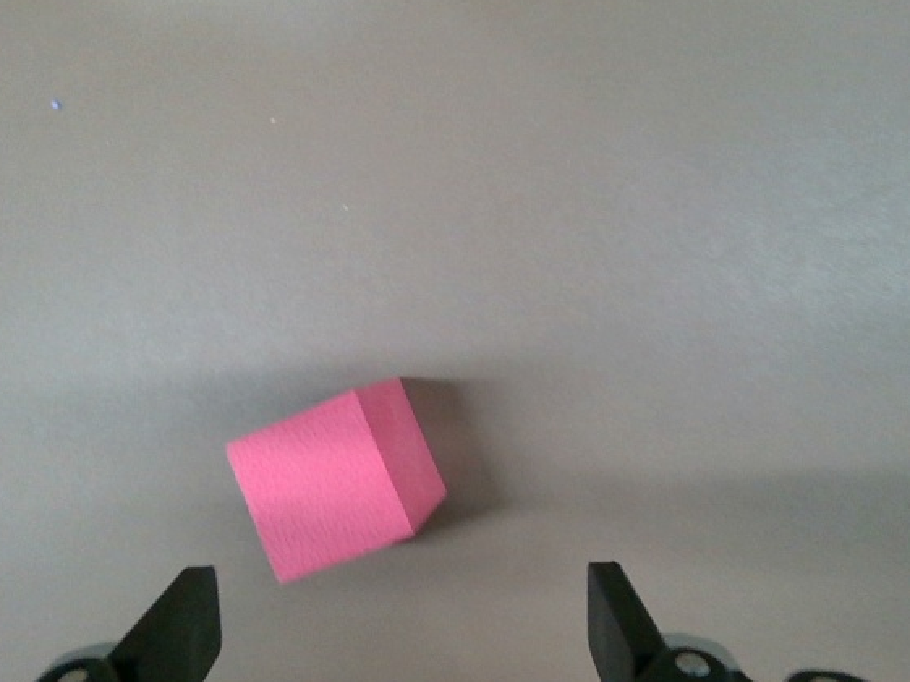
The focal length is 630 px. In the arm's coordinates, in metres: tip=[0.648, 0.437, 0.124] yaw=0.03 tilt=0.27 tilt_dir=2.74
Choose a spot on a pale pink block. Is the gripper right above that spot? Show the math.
Pale pink block: at (339, 480)
Where the gripper would land: (488, 472)
Error right in the image ≈ -0.047 m
Error up in the image ≈ 0.007 m
Image right, in the arm's axes = (cos(yaw), sin(yaw)) = (cos(0.03), sin(0.03)) = (1.000, 0.030)
Image up, in the arm's axes = (-sin(yaw), cos(yaw)) = (-0.030, 1.000)
Move = error right × image right + error up × image up = -0.047 × (1.000, 0.030) + 0.007 × (-0.030, 1.000) = (-0.047, 0.006) m
Goal = tip + move = (0.648, 0.437) + (-0.047, 0.006) = (0.601, 0.443) m
Length of the move = √((-0.047)² + 0.006²) = 0.047 m
Lined up (within 0.02 m)? 0.047 ≥ 0.02, so no
